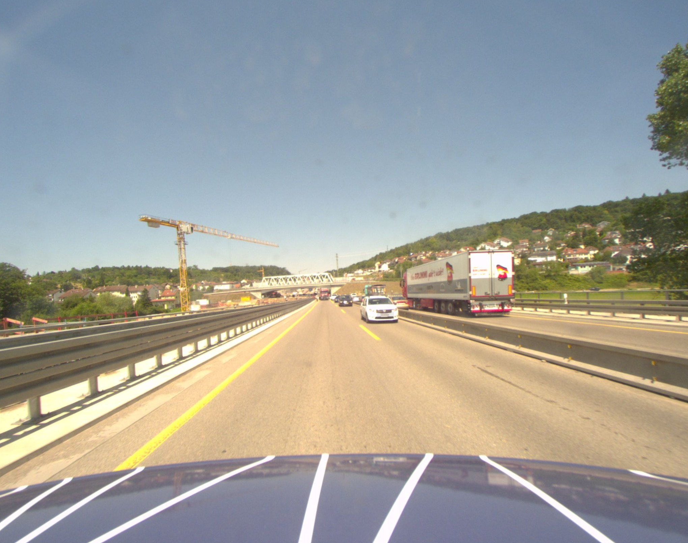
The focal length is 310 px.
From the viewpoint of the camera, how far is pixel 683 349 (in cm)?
826

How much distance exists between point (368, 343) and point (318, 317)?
45.6 feet

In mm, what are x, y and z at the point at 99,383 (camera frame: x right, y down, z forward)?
(-3787, 1732, 4397)

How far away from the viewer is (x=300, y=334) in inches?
538

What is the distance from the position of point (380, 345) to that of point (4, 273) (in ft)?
312

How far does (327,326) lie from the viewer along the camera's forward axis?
1712 cm

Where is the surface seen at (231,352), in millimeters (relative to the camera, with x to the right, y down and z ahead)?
(-3577, 2559, 9324)

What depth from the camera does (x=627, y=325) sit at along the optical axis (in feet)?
44.1

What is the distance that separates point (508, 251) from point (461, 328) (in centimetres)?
941

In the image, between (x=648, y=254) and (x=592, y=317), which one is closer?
(x=592, y=317)

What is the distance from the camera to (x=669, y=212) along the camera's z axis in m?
21.6

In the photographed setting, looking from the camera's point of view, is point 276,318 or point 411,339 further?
point 276,318

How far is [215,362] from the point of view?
7.88m

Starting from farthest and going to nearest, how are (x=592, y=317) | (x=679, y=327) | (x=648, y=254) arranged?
(x=648, y=254), (x=592, y=317), (x=679, y=327)

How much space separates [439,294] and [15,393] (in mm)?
22108

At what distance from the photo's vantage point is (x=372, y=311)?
58.6 ft

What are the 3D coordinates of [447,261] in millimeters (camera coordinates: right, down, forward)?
(6869, -583, 21235)

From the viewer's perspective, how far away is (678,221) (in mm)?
20528

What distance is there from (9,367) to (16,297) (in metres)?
93.1

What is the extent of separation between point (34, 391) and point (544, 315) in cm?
2188

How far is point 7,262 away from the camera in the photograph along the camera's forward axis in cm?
6648

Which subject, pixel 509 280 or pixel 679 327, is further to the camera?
pixel 509 280

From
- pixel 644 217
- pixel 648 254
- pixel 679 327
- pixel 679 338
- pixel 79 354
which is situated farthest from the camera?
pixel 648 254
